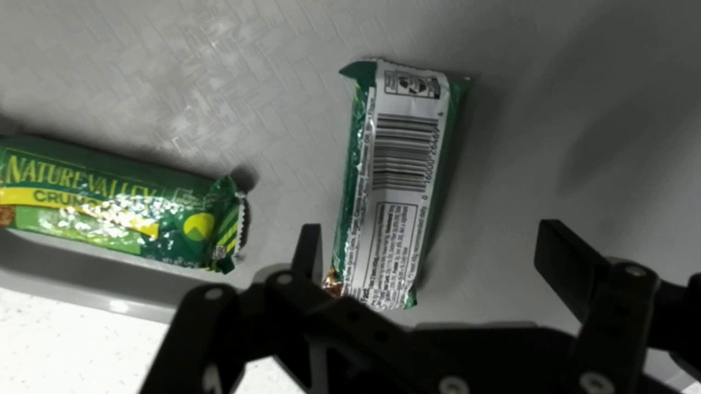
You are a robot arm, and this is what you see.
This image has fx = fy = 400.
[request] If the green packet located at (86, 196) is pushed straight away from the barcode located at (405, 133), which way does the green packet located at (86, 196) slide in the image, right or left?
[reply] left
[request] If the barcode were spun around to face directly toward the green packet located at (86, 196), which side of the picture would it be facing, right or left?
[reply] left
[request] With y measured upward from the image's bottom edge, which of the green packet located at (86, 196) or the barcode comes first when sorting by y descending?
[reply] the barcode
